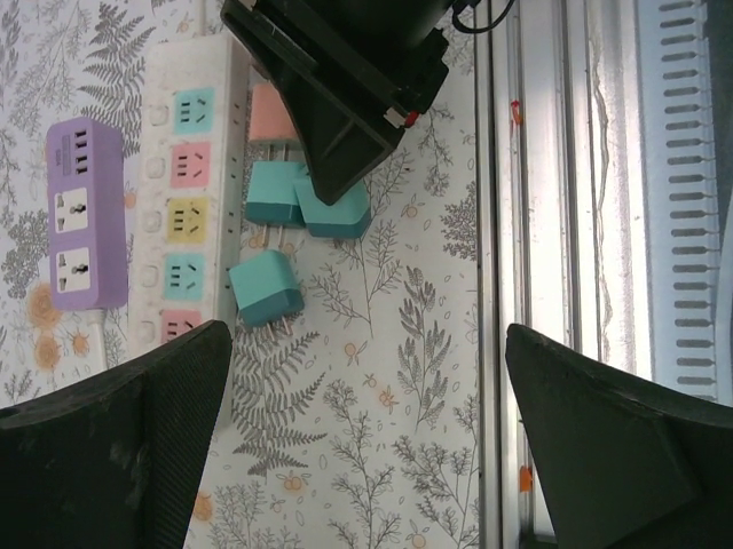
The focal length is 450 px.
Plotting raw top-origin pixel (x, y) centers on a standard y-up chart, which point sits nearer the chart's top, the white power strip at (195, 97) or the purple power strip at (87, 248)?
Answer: the purple power strip
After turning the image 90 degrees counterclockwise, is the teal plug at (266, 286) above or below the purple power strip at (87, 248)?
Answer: above
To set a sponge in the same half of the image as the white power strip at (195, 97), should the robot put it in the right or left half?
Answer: left
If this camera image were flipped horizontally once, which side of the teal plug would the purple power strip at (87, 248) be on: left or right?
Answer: right
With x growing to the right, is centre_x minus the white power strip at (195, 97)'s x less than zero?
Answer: no
